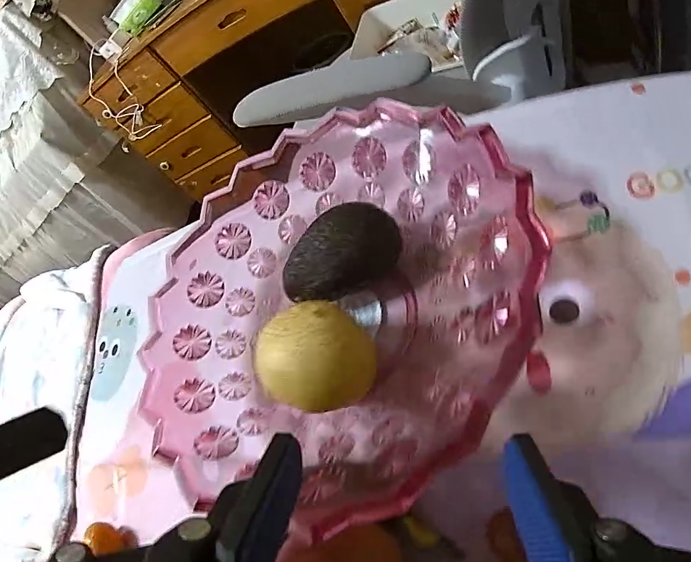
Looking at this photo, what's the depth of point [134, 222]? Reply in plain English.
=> The estimated depth of point [134, 222] from the camera is 153.2 cm.
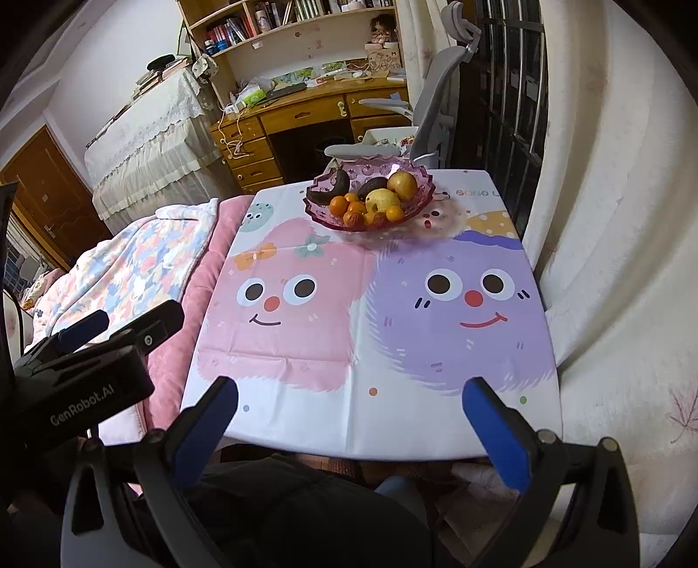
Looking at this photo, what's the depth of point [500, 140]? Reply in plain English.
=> The estimated depth of point [500, 140] from the camera is 71.2 cm.
